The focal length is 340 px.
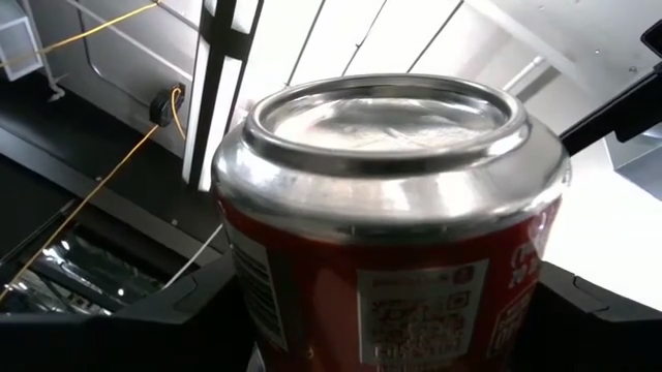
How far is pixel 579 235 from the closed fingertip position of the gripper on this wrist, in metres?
2.231

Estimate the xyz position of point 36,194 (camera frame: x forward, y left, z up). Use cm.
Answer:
(246.2, 221.0, -3.8)

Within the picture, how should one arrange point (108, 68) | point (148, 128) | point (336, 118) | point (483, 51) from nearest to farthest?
point (336, 118)
point (483, 51)
point (108, 68)
point (148, 128)

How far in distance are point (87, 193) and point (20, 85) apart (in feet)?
3.393

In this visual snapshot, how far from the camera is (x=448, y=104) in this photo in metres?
0.083

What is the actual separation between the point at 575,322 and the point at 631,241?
2.313 m

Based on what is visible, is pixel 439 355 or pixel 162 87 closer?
pixel 439 355

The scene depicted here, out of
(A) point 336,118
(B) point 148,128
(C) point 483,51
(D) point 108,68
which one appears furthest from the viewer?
(B) point 148,128

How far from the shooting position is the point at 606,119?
470mm

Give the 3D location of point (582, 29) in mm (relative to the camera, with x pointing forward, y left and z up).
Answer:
(1417, -1065, 686)

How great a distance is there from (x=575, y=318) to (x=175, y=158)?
129.71 inches

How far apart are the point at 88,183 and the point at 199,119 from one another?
168.5cm

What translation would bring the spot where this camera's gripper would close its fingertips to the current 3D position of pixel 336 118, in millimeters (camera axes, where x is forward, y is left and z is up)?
(-27, 9, 37)

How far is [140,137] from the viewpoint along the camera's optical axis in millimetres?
2902

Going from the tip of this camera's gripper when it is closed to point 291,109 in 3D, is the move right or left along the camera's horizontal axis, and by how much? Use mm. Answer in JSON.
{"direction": "left", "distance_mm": 21}

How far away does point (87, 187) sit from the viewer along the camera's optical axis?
2567mm

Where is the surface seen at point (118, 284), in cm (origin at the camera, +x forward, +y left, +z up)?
(257.2, 167.1, -73.7)

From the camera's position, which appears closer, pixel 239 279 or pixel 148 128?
pixel 239 279

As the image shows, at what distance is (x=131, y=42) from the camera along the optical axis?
222.0 cm

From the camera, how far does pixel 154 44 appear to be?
219.2cm

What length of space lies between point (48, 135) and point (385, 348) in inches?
133.48

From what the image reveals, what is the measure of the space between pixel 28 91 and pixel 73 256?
1373 millimetres

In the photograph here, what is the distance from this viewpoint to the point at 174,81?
7.849ft

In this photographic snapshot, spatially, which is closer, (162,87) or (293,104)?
(293,104)

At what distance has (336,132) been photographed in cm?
7.7

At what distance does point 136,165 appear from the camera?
9.206 feet

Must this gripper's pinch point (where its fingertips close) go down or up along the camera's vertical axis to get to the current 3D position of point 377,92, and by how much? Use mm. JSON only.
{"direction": "up", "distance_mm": 45}
